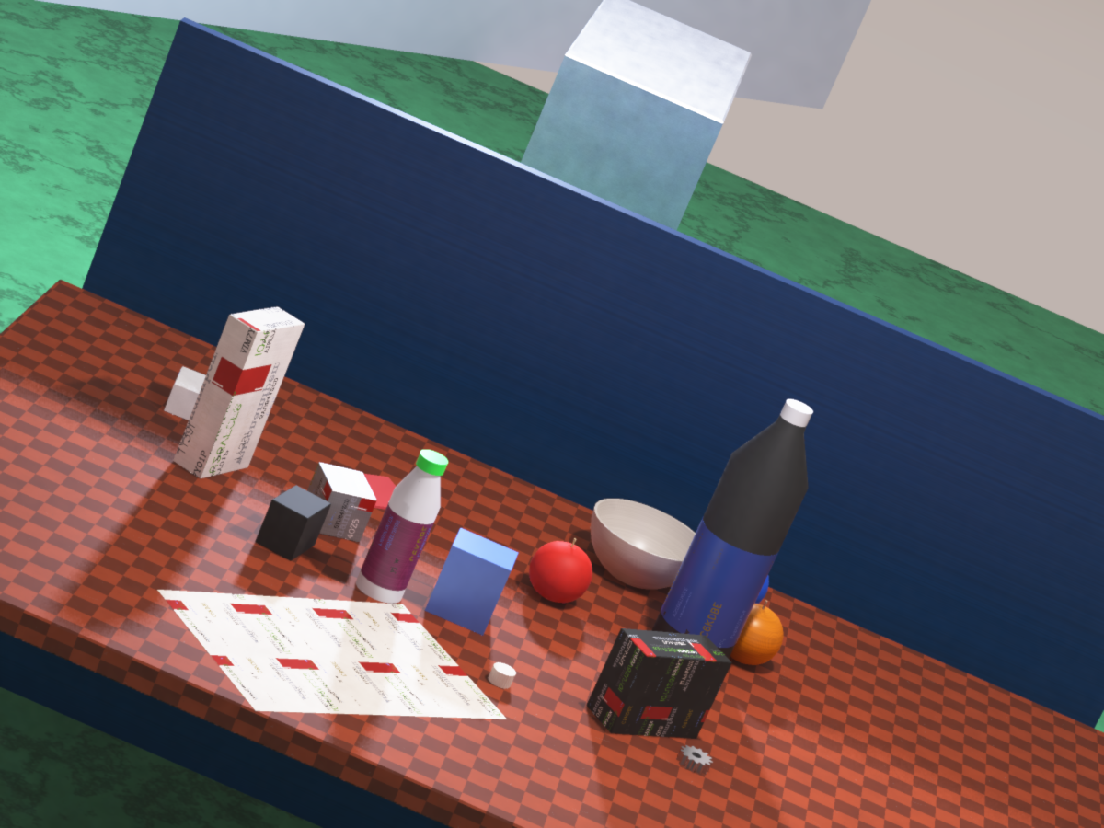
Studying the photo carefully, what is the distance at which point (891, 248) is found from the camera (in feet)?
25.683

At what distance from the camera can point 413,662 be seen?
10.338 feet

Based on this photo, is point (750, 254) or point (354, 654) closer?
point (354, 654)

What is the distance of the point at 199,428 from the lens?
3.343 meters

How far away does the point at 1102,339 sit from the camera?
7832 mm

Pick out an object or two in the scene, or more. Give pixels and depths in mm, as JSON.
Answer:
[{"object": "box", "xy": [238, 392], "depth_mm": 3324}]

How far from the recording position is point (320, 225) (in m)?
3.882

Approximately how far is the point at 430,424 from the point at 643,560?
0.534 meters

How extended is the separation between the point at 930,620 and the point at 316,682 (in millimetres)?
1131

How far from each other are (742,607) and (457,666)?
0.352 m

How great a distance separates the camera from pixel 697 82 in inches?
223.54

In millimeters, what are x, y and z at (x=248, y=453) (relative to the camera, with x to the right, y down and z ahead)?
(-325, 42, 3411)

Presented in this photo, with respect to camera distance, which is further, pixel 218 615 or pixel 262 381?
pixel 262 381

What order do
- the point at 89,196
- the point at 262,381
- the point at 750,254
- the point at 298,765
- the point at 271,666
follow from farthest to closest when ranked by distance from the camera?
the point at 750,254, the point at 89,196, the point at 298,765, the point at 262,381, the point at 271,666

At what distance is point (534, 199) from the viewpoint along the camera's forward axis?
383.3cm

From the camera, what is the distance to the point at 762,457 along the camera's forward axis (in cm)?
331.2

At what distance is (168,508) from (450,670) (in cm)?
34.3

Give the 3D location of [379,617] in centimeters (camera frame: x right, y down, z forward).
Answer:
(-17.4, 20.6, 321.5)
